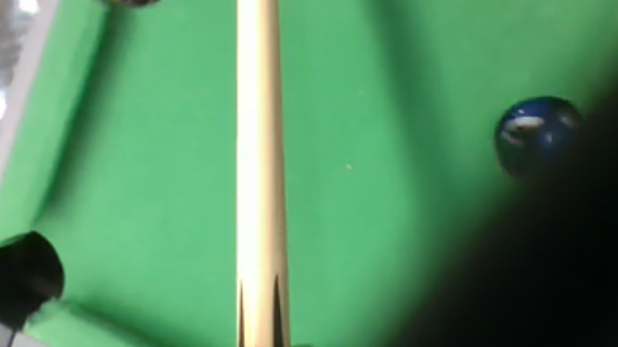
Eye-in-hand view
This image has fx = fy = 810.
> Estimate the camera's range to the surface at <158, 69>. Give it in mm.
328 mm
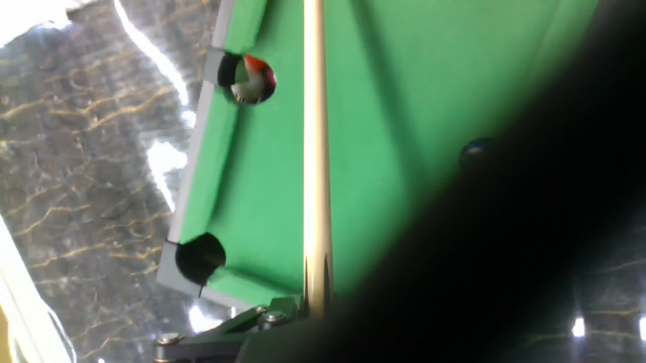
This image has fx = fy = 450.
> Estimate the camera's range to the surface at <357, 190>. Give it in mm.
332 mm
